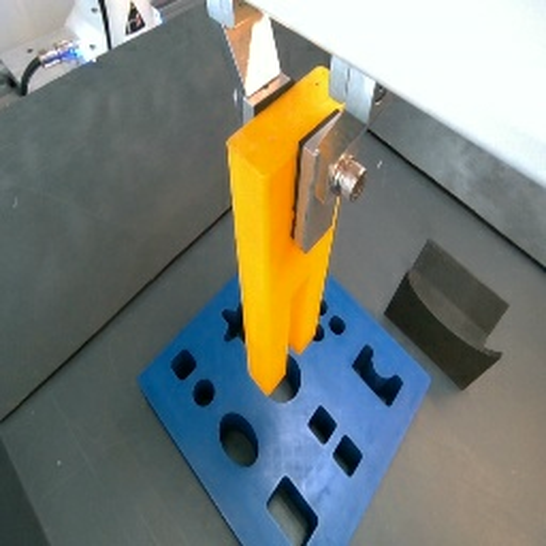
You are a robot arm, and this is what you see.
Seen from the camera, the blue block at pixel x=188, y=397 lies at a depth of 342 millimeters.
The camera is separated from the spot at x=329, y=158 by 114 millimeters.
Measured in 3D, the distance from the blue block at pixel x=188, y=397 to the spot at x=297, y=71 is 391 millimeters.
The camera is separated from the spot at x=203, y=201 by 480 millimeters.
